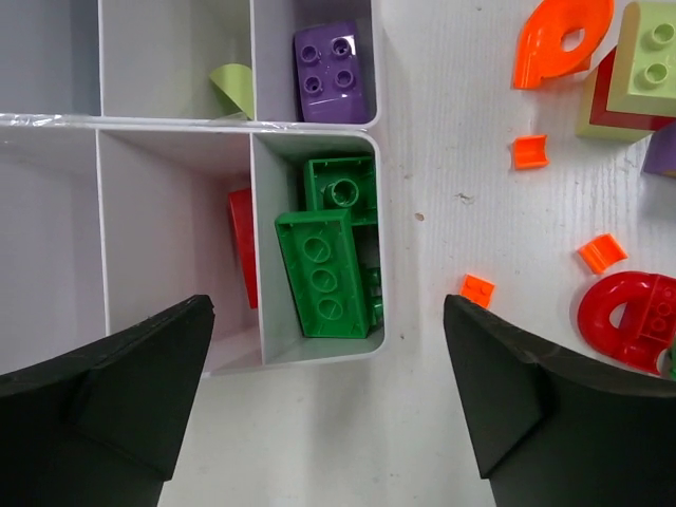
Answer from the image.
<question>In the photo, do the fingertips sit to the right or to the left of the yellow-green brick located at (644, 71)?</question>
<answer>Left.</answer>
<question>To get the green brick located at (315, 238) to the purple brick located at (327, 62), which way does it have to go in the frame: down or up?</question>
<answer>Up.</answer>
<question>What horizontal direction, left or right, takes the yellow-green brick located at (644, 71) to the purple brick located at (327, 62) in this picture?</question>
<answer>Left.</answer>
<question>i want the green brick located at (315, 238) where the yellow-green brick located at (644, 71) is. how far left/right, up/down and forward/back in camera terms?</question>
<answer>Right 5.3in, up 2.6in, back 0.6in.</answer>
